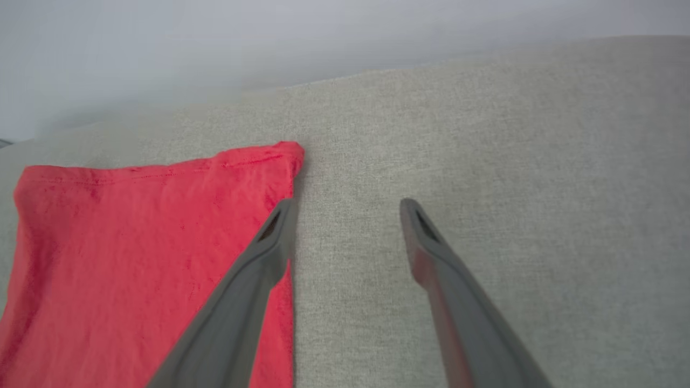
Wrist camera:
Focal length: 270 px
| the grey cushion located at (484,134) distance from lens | 218 mm |
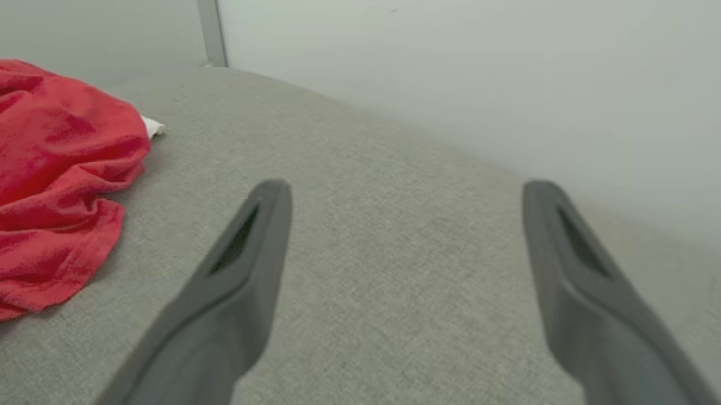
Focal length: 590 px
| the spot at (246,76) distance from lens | 629 mm |
